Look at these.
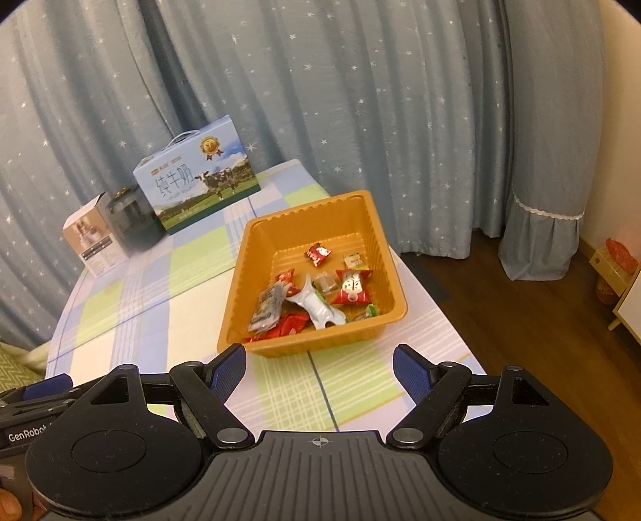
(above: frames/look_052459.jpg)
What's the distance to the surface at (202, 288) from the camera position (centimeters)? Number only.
51.6

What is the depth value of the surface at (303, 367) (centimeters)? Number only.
35.2

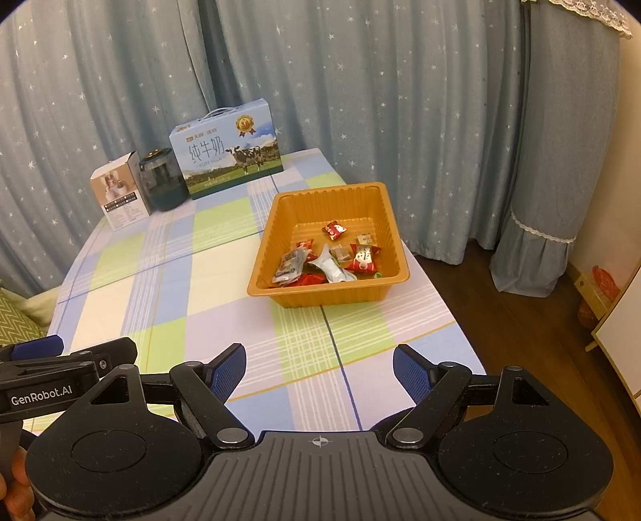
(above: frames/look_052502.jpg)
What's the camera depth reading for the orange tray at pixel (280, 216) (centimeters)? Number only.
54.6

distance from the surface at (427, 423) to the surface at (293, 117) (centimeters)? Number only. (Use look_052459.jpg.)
94.4

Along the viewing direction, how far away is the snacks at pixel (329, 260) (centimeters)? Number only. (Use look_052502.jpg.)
46.8

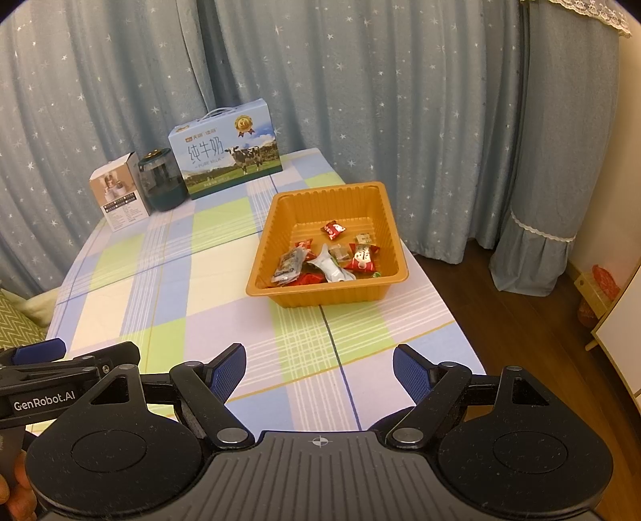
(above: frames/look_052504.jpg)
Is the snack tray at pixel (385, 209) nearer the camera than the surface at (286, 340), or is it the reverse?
surface at (286, 340)

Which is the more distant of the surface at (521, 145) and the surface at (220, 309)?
surface at (521, 145)

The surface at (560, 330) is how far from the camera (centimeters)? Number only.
110.4

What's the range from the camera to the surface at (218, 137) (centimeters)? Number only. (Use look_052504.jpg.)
68.9

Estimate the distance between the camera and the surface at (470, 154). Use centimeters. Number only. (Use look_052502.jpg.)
104.3

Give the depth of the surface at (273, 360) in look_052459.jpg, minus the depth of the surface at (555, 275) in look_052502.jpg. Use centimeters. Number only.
-75.9

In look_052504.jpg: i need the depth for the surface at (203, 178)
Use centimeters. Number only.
74.5

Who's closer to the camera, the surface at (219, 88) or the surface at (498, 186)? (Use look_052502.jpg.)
surface at (219, 88)

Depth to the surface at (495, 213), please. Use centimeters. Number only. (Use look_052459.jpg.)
127.5

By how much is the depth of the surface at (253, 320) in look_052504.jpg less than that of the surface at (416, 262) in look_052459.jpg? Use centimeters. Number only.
101.1

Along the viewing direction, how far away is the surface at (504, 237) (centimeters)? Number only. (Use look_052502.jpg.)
124.4

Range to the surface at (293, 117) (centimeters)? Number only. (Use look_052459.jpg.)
83.5

